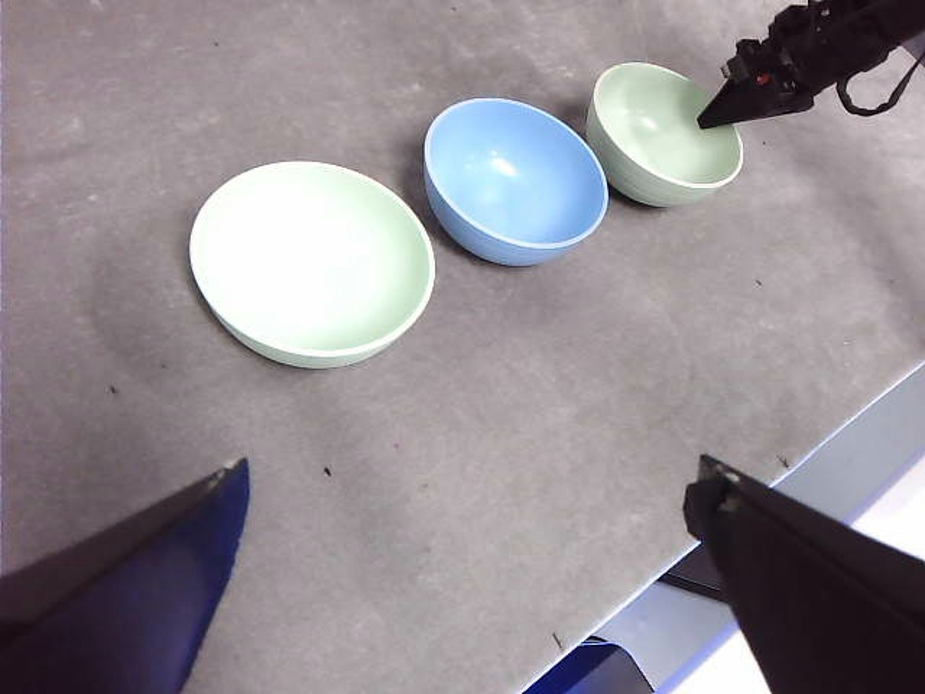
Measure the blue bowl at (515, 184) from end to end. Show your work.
Actual span ≈ 13.5 cm
Edge pixels: (425, 182), (606, 182)
Apparent span = 606 - 425 = 181 px
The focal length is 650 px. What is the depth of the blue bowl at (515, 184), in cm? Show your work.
Depth = focal length * actual span / apparent span = 650 * 13.5 / 181 = 48.5 cm
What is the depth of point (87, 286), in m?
0.389
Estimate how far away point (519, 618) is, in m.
0.080
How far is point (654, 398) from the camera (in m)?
0.469
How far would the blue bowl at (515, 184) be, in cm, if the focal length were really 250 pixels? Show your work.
Depth = focal length * actual span / apparent span = 250 * 13.5 / 181 = 18.6 cm
